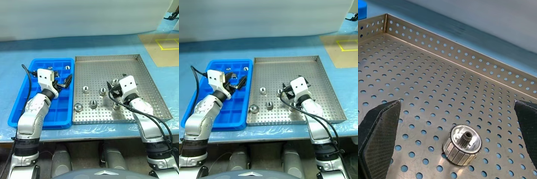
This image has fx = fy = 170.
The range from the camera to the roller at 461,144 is 16.1 cm.
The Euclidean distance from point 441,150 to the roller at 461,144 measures 2.7 cm.
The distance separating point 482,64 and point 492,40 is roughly 22.6 cm.
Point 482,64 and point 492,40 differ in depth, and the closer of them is point 482,64.
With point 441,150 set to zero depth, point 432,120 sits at 2.7 cm.
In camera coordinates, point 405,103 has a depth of 20.8 cm.
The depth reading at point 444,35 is 41.7 cm.
